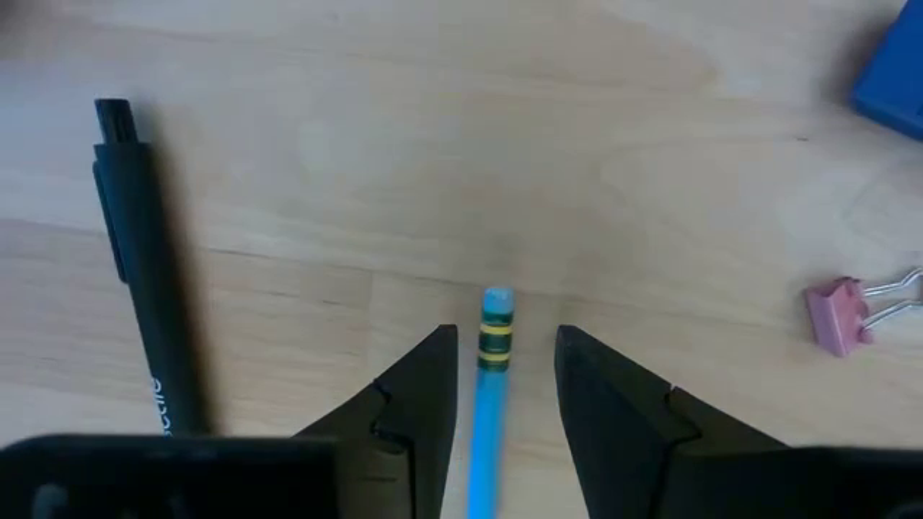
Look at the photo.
Question: Relative to the gripper, how far over to the left or right is the black pen?
Answer: left by 87 millimeters

Question: Relative to the gripper, how far over to the left or right is the blue pencil?
Answer: left by 4 millimeters

Question: Relative to the gripper, how far over to the left or right is the pink binder clip?
Answer: right by 73 millimeters

Question: What vertical jog, in the end effector's frame, puts the fingertips in line with the black pen?
Answer: up by 16 millimeters

